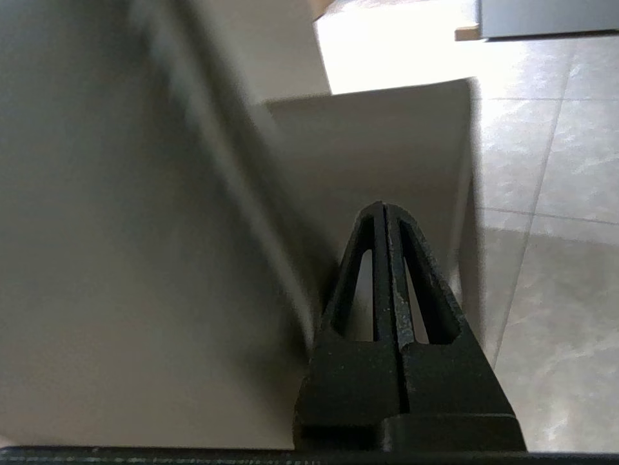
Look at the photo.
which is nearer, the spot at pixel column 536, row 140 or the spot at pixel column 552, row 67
spot at pixel column 536, row 140
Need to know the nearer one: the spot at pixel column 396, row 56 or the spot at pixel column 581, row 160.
spot at pixel column 581, row 160
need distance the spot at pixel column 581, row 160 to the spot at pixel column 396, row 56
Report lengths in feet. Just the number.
3.7
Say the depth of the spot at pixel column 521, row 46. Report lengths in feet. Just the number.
5.7
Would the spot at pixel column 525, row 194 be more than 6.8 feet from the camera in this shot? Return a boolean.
False
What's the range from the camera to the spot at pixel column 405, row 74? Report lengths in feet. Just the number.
6.0
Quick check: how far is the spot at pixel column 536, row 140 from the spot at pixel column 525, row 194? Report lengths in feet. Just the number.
0.9
